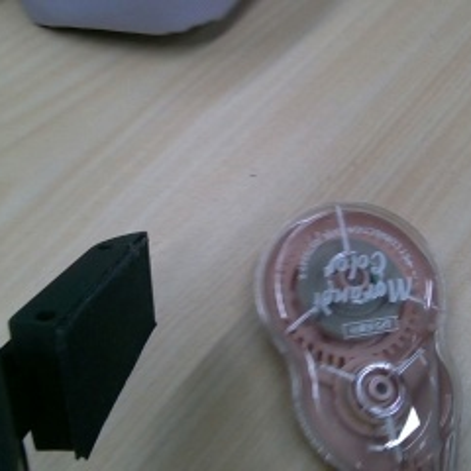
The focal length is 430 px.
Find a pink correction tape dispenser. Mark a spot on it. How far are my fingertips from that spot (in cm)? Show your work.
Where the fingertips would meet: pixel (317, 264), depth ≈ 11.4 cm
Pink correction tape dispenser: pixel (348, 283), depth ≈ 11.4 cm
Forward = object depth - fingertip depth = 11.4 - 11.4 = 0.0 cm
Right of the fingertips ≈ 0.8 cm
Down from the fingertips ≈ 0.5 cm
Distance = sqrt(forward^2 + right^2 + down^2) = sqrt(0.0^2 + 0.8^2 + 0.5^2) = 0.9 cm
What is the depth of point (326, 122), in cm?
16.2
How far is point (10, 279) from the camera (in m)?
0.131
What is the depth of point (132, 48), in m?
0.180
